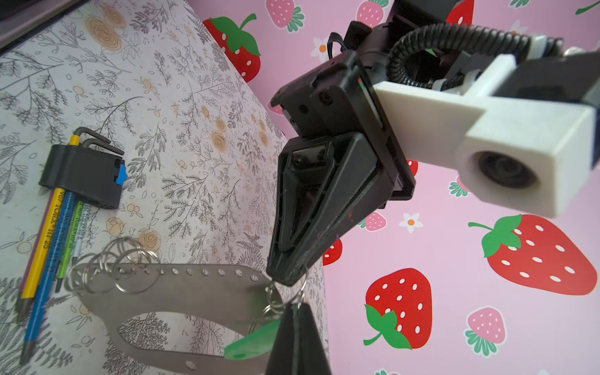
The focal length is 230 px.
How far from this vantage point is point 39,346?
0.17 m

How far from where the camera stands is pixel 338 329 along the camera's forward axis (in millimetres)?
646

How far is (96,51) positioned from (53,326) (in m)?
0.28

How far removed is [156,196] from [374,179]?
28.1 centimetres

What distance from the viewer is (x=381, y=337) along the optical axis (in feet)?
1.95

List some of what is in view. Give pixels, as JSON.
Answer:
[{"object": "keyring", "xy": [155, 280]}, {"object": "green-tagged key", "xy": [253, 342]}]

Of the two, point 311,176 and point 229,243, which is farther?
point 229,243

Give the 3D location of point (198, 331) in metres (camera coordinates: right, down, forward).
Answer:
(-0.129, 0.172, 0.293)

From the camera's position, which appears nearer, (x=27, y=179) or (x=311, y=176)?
(x=311, y=176)

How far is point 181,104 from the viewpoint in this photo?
1.253 feet

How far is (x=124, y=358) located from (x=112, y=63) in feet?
1.06

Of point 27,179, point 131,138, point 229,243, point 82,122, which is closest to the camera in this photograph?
point 27,179

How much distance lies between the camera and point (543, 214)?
0.271ft

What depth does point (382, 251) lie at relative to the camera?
2.302 ft

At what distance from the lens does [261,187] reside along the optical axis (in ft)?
1.73

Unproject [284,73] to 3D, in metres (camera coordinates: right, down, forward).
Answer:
(-0.046, -0.310, 0.671)

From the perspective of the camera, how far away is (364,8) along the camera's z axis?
56.1cm
